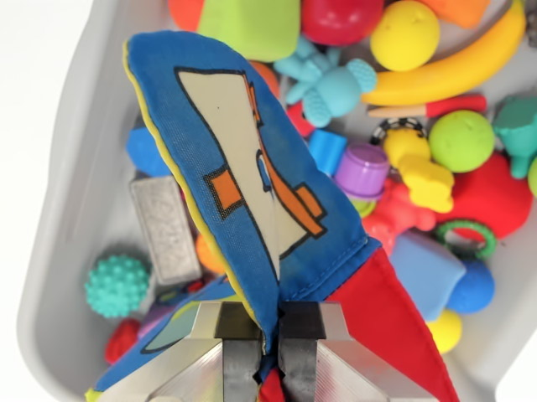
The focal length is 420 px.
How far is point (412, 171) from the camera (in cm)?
40.8
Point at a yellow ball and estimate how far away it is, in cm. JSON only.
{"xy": [405, 38], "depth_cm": 38.8}
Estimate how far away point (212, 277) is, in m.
0.503
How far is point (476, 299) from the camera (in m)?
0.458
